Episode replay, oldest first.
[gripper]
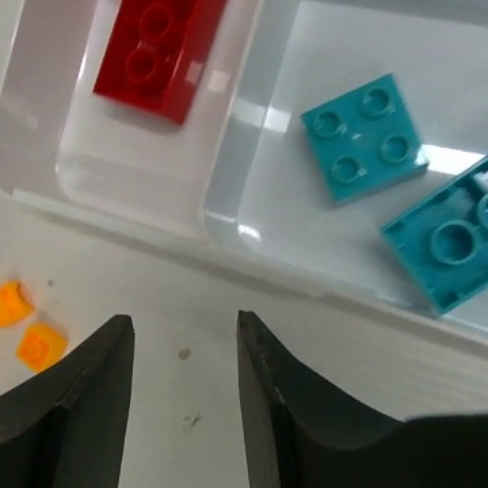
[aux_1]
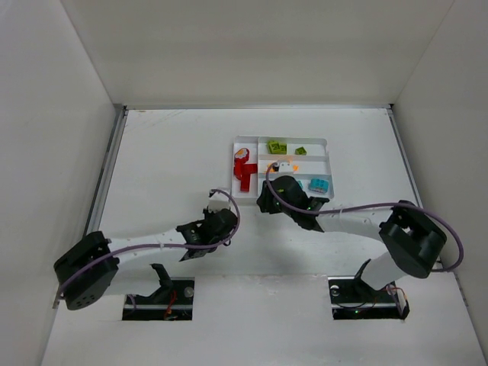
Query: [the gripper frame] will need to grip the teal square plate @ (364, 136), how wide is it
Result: 1.2 inches
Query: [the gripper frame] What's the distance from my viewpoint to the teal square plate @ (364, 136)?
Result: 6.6 inches
